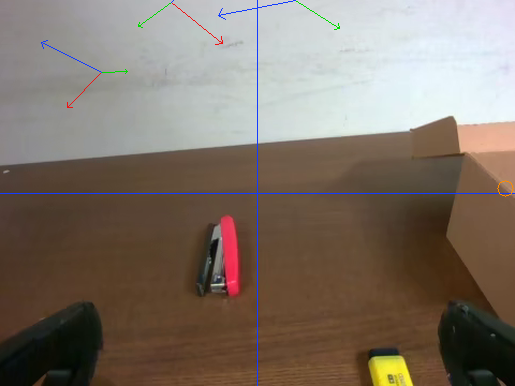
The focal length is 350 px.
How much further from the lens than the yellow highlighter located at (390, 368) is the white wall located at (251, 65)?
~32.5 cm.

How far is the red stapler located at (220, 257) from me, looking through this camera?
~34.8 cm.

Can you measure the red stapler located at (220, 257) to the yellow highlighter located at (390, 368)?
~18.0 cm.

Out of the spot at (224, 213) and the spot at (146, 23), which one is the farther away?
The spot at (146, 23).

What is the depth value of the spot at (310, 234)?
~39.2 cm.

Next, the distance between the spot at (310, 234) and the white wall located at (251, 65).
~31.2 cm.

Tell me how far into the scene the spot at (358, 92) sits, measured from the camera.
~58.4 cm.

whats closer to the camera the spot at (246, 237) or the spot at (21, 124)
The spot at (246, 237).

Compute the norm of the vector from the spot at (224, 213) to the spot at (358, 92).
~32.1 cm.

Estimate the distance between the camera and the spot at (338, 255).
~35.8 cm.

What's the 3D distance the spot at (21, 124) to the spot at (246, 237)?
~47.7 cm.

